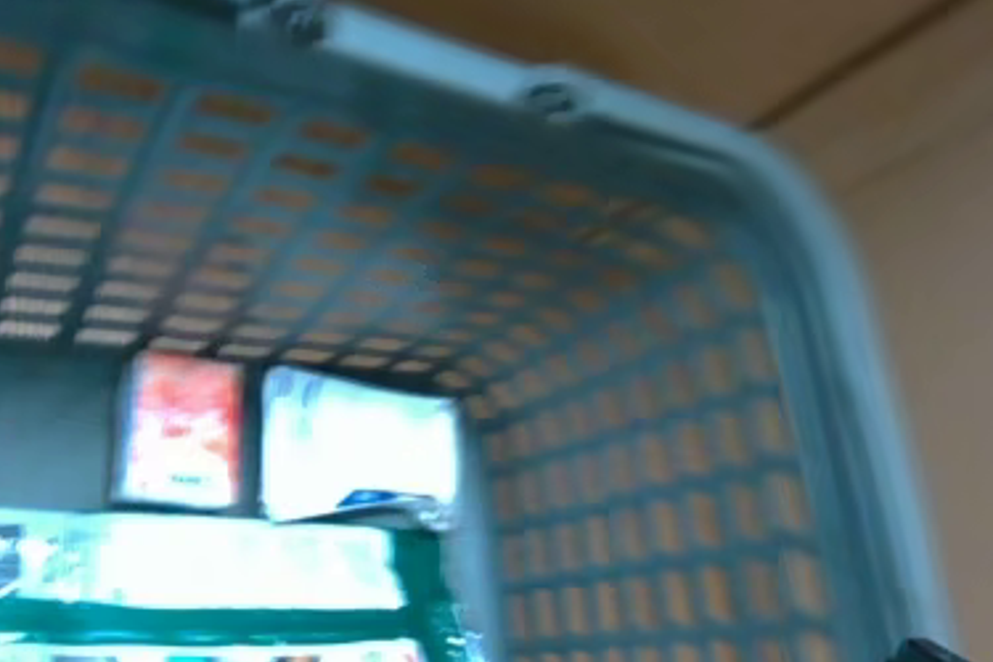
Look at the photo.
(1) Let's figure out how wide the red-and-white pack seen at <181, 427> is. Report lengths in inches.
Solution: 2.4 inches
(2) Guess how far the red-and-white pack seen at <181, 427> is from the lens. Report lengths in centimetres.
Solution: 42.8 centimetres
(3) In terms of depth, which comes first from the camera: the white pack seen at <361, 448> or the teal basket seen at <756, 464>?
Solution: the teal basket
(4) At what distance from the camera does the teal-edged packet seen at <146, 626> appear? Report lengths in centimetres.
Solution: 37.9 centimetres
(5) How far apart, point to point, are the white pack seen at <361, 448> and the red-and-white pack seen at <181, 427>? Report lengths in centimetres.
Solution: 10.2 centimetres
